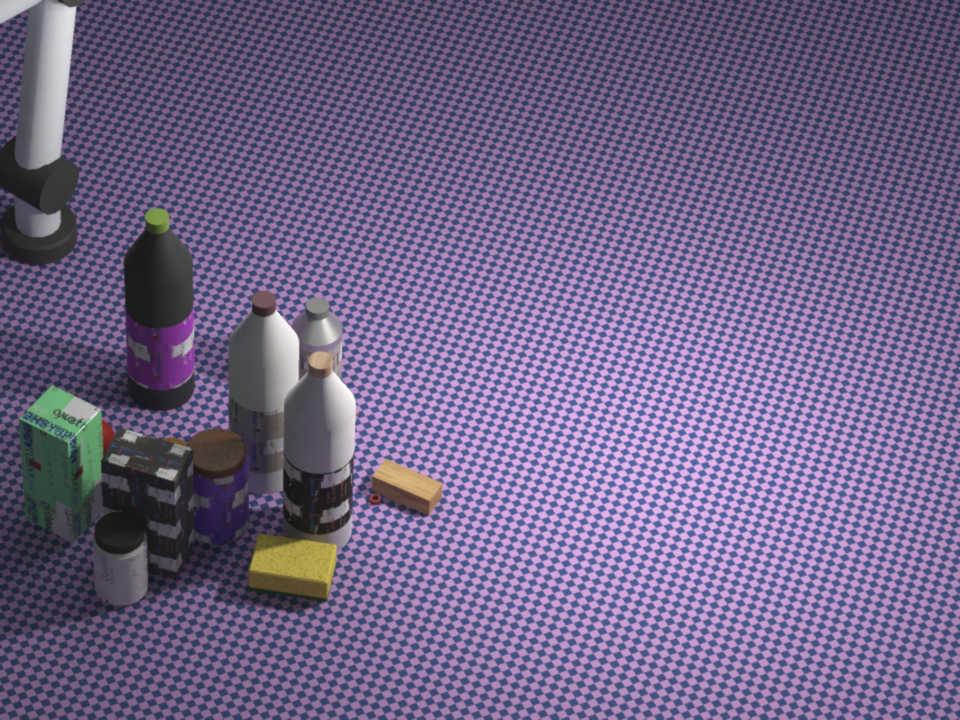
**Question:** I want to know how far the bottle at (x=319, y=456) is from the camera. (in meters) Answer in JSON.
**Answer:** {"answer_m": 4.32}

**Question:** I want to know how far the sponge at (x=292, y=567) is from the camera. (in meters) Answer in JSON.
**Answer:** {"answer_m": 4.39}

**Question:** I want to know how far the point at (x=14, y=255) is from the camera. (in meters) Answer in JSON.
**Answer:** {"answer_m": 4.79}

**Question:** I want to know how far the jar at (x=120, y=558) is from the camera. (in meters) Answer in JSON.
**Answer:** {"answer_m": 4.31}

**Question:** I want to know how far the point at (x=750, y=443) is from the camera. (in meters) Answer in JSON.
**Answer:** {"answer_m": 4.62}

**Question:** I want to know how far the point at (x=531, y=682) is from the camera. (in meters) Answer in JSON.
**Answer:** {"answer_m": 4.33}

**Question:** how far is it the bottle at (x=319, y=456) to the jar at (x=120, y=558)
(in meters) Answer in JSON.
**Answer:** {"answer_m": 0.27}

